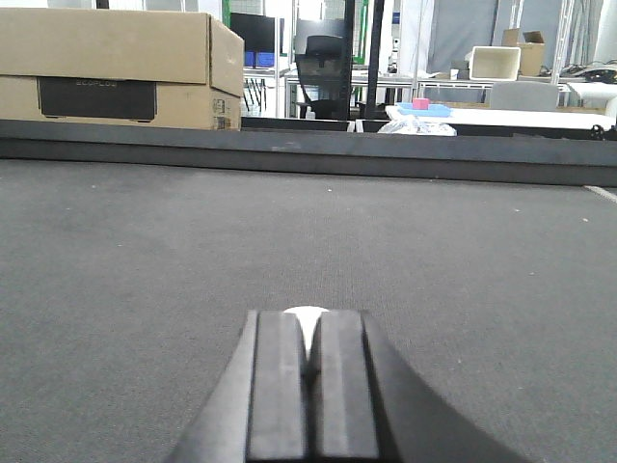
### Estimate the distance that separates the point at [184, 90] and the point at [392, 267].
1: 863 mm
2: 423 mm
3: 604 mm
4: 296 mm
3

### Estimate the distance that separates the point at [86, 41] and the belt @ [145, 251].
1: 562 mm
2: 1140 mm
1

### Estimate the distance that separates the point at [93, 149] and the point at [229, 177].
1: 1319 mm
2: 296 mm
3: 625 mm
2

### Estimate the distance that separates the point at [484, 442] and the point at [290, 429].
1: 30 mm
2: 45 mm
1

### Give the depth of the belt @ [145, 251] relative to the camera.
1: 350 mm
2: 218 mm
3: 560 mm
3

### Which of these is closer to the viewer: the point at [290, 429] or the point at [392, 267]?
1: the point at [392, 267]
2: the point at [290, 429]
2

